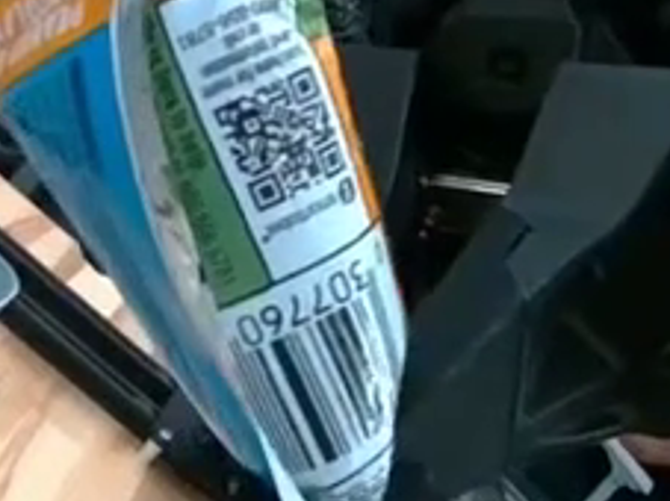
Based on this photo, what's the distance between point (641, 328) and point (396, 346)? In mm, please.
approx. 69 mm
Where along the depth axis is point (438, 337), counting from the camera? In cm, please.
approx. 12.1 cm
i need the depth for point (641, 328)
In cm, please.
approx. 14.8 cm
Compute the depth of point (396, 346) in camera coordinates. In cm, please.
approx. 9.3 cm
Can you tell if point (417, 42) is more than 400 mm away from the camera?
nope
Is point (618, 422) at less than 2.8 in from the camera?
nope
